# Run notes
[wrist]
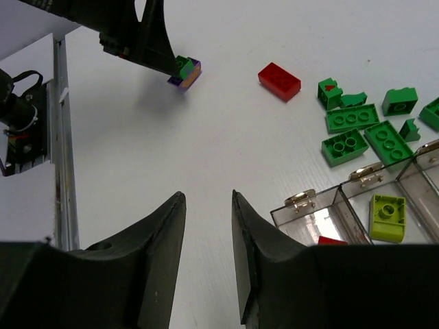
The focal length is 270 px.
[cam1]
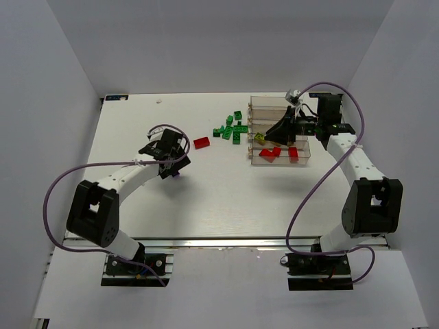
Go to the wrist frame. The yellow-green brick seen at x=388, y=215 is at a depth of 0.295 m.
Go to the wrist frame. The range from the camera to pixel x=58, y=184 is 0.494 m.
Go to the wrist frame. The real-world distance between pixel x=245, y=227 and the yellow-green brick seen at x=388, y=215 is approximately 0.269 m.
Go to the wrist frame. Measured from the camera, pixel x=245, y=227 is 0.094 m away.
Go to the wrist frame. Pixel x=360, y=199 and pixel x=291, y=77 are 0.204 m apart.
